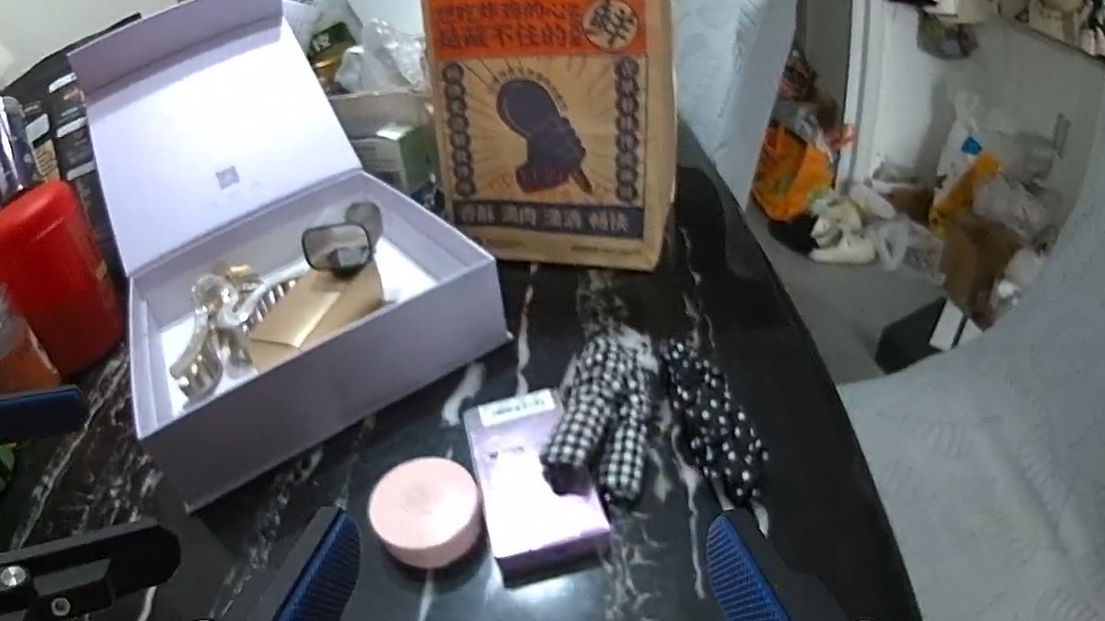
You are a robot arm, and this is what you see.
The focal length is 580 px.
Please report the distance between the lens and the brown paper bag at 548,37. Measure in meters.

0.314 meters from the camera.

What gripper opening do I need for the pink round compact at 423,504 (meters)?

roughly 0.049 meters

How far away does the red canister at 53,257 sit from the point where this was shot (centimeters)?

Looks like 33.5 centimeters.

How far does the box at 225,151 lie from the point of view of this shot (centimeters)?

42.8 centimeters from the camera.

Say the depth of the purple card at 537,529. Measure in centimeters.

Approximately 23.6 centimeters.

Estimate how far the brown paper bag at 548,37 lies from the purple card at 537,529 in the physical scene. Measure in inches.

About 11.0 inches.

